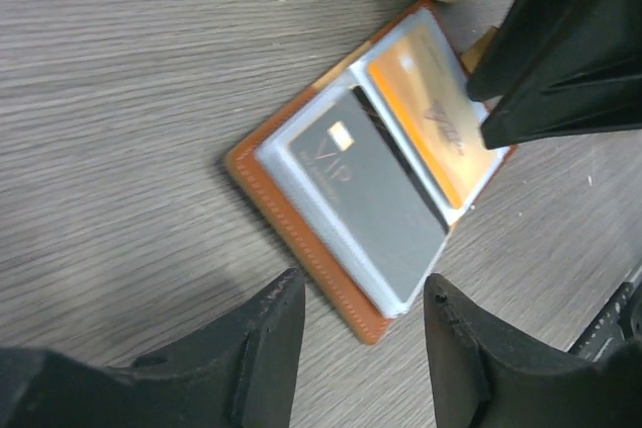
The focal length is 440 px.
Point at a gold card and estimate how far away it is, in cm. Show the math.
Position in the image: (422, 90)
Edges: (395, 42), (482, 181)
Size in the image = √((482 − 395)² + (181 − 42)²) = 164 px
Physical size ≈ 8.6 cm
Depth = focal length × physical size ÷ size in the image = 440 × 8.6 ÷ 164 = 23.1 cm
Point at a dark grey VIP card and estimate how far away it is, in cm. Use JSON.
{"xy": [344, 150], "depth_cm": 18.0}
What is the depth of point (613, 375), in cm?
3.9
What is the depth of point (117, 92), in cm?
14.2
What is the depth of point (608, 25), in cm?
16.6
